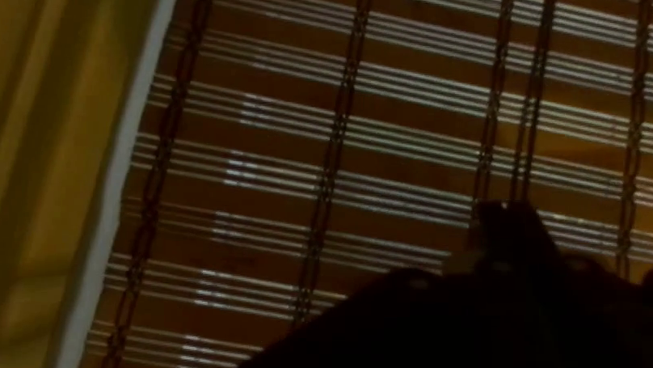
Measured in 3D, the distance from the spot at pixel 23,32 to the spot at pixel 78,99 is 2.7 centimetres.
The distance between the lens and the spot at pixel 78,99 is 18.9 centimetres.
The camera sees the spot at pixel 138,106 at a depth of 19.1 centimetres.
